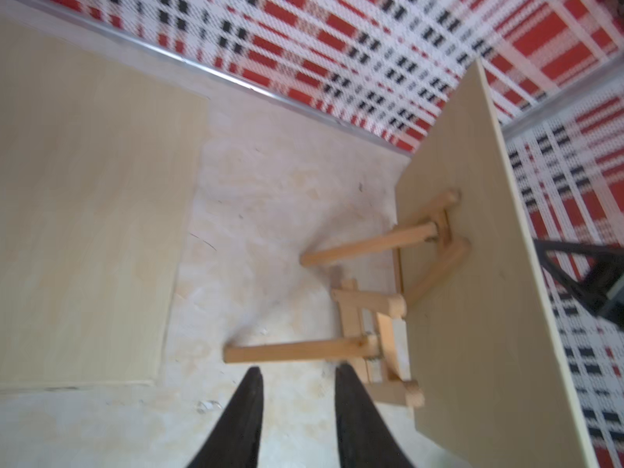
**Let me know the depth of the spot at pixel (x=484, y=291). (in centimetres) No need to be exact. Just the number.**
31

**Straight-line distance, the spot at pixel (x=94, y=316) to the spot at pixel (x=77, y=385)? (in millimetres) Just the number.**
72

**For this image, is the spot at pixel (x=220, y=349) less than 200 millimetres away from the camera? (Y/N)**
N.

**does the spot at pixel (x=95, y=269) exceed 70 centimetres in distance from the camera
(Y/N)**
N.

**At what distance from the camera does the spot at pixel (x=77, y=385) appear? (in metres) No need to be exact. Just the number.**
0.29

